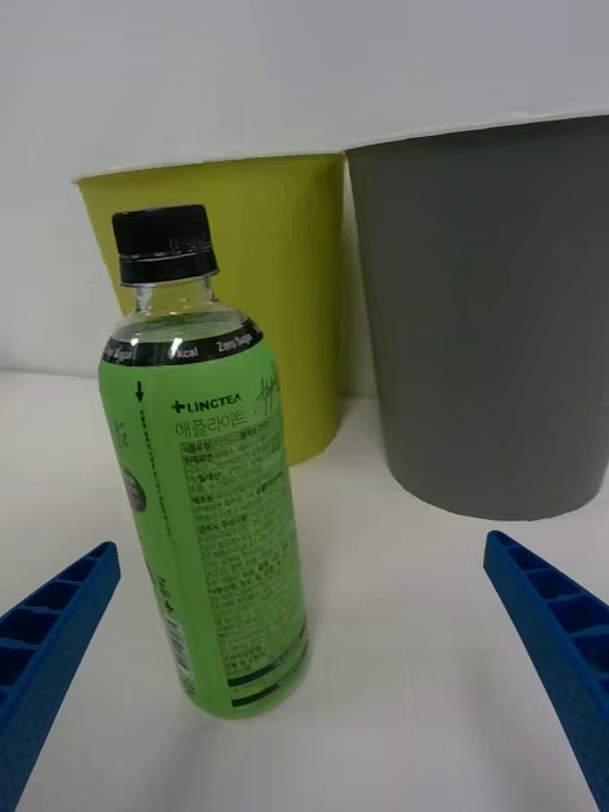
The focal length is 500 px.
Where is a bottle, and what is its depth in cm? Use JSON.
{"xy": [204, 468], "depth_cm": 16.4}
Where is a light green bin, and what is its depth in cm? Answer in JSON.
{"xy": [272, 292], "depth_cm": 33.3}
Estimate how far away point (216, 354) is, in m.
0.157
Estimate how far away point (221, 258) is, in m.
0.311
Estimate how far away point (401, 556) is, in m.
0.302
